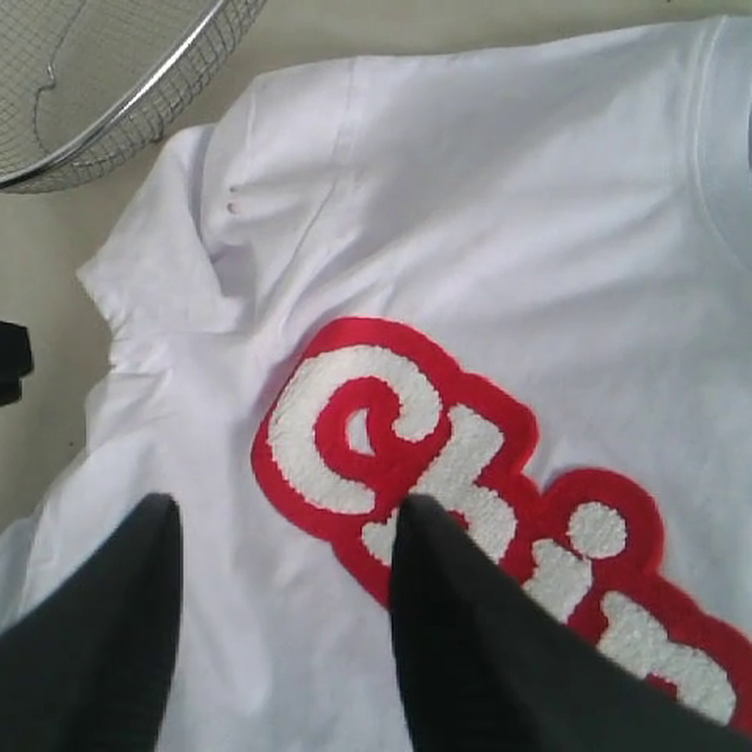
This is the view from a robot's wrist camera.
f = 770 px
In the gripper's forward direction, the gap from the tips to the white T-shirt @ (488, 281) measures 7.1 inches.
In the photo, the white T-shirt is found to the right of the gripper.
